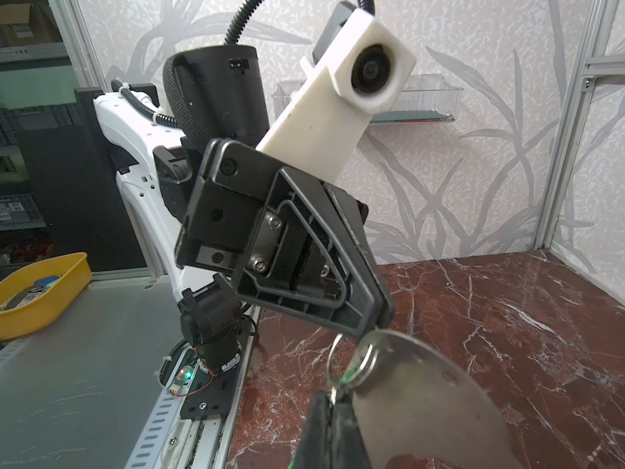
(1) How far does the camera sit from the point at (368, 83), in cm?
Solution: 14.0
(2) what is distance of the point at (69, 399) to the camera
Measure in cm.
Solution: 49.0
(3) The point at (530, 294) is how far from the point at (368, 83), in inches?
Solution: 25.0
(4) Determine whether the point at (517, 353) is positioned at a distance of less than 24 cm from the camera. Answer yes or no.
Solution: No.
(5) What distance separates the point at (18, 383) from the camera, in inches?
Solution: 20.9
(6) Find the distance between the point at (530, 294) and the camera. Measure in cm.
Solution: 58.0
